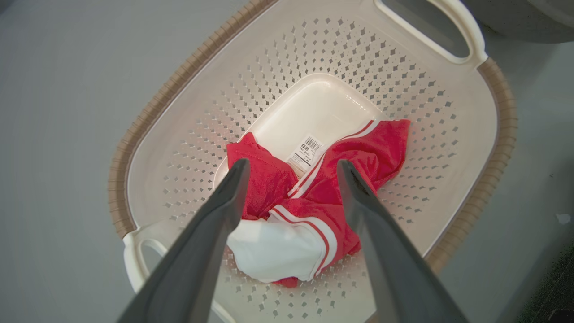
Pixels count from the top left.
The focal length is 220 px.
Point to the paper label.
<305, 151>
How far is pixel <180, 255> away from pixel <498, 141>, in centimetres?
23.8 cm
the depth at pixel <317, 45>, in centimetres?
25.7 cm
